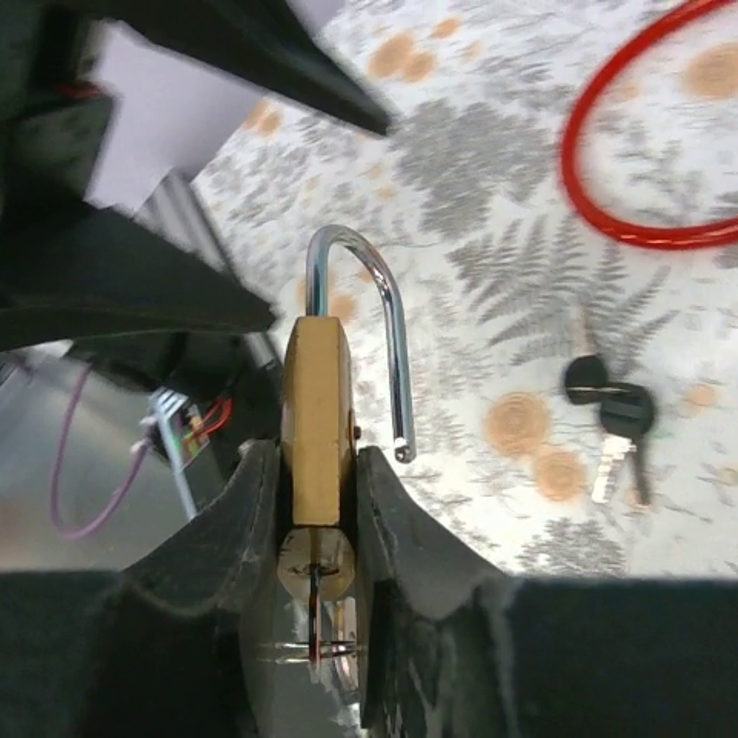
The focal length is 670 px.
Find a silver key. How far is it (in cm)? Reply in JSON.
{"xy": [618, 446], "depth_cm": 35.0}
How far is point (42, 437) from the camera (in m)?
0.735
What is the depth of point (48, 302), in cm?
18.2
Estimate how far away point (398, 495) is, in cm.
11.0
